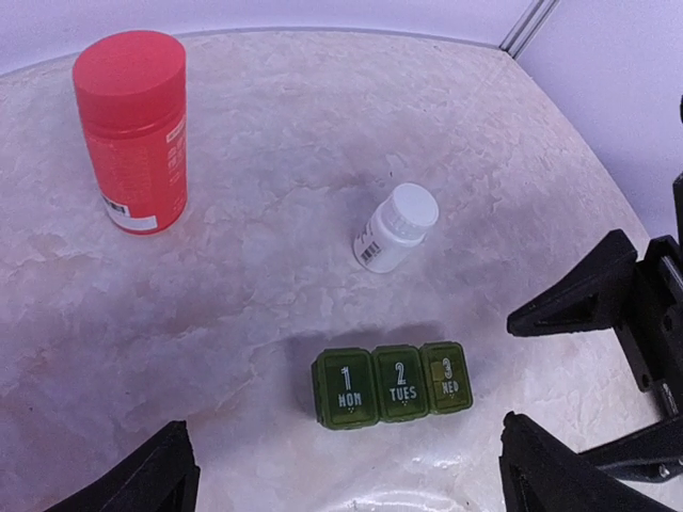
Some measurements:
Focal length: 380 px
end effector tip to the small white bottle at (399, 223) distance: 5 inches
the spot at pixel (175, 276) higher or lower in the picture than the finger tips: higher
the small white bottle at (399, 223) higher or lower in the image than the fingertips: higher
